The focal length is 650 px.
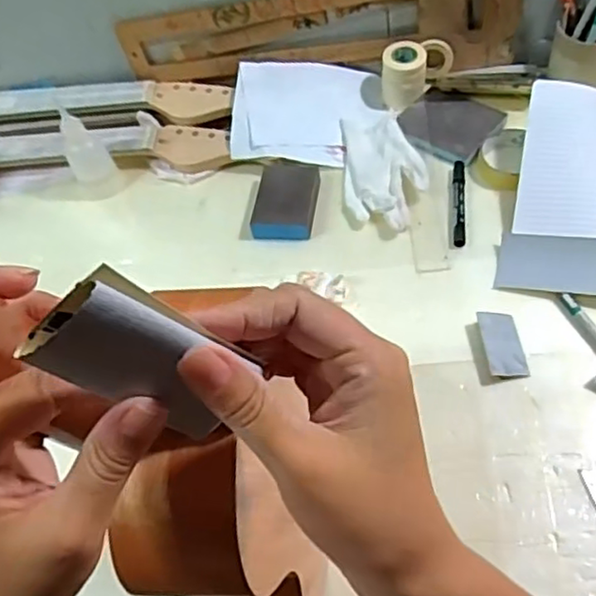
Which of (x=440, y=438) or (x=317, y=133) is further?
(x=317, y=133)

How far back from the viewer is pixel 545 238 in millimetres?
710

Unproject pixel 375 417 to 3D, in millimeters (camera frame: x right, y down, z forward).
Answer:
(26, 39, 211)

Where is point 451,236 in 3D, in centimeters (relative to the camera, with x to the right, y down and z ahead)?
(17.6, -7.0, 74.2)

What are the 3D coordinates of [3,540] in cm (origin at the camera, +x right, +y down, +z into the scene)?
(-9.5, 7.9, 21.2)

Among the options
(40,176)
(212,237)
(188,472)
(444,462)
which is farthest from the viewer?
(40,176)

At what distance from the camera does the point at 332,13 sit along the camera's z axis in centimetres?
84.6

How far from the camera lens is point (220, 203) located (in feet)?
2.695

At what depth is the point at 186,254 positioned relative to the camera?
78.4 cm

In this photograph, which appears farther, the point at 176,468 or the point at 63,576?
the point at 176,468

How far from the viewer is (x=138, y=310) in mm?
196

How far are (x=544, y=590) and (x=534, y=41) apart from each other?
0.696m

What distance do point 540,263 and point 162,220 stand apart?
1.480 feet

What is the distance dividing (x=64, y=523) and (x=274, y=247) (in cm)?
57.6

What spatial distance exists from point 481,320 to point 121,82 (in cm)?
58.4

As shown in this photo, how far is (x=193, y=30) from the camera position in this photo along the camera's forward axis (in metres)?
0.861

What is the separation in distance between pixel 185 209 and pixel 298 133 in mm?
172

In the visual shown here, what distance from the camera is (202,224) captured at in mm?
810

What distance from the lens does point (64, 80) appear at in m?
0.930

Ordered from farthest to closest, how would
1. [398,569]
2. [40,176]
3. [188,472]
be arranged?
1. [40,176]
2. [188,472]
3. [398,569]

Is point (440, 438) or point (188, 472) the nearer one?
point (188, 472)

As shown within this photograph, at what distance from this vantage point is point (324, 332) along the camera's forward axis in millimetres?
218

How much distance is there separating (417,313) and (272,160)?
0.281 metres
